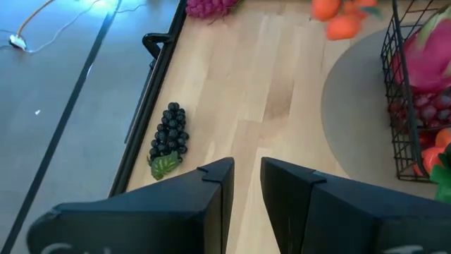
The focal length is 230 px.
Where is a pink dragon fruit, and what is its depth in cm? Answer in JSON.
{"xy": [426, 46], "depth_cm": 33.7}
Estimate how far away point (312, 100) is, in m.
0.442
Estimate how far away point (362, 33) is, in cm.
47.2
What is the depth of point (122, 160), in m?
0.459
